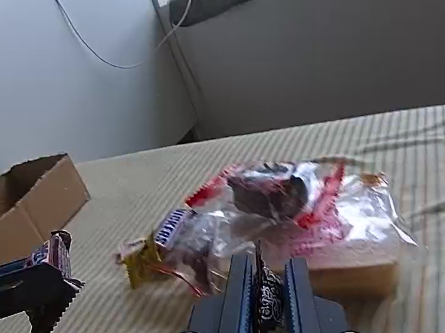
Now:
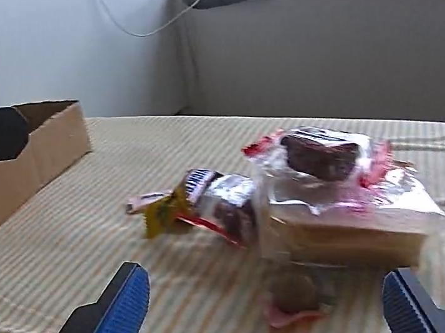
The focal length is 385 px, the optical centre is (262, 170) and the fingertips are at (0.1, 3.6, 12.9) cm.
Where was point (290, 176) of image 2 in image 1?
[243, 218]
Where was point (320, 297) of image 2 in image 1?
out of view
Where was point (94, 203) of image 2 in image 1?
[89, 255]
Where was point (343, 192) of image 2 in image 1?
[296, 230]
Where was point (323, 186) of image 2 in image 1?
[275, 226]
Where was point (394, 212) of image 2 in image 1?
[355, 244]
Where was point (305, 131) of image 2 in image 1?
[252, 165]
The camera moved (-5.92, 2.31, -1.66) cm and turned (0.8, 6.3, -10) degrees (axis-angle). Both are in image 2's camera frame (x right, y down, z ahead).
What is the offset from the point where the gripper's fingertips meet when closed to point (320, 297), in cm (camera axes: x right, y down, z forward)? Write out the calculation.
Same point in image 1: out of view, so can't triangulate
Estimated depth ≈ 20.8 cm
Right of the camera ≈ 3.3 cm
Down from the camera ≈ 7.2 cm
From the fingertips = (right, down, depth) - fingertips = (3.3, 7.2, 20.8) - (0.1, 3.6, 12.9) = (3.2, 3.6, 7.9) cm
Between the fingers? no
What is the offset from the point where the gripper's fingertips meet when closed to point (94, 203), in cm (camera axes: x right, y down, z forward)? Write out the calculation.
Same point in image 1: (89, 255)
Lens distortion: too large to triangulate
Estimated depth ≈ 33.1 cm
Right of the camera ≈ -15.6 cm
Down from the camera ≈ 3.0 cm
From the fingertips = (right, down, depth) - fingertips = (-15.6, 3.0, 33.1) - (0.1, 3.6, 12.9) = (-15.7, -0.6, 20.2) cm
Between the fingers? no
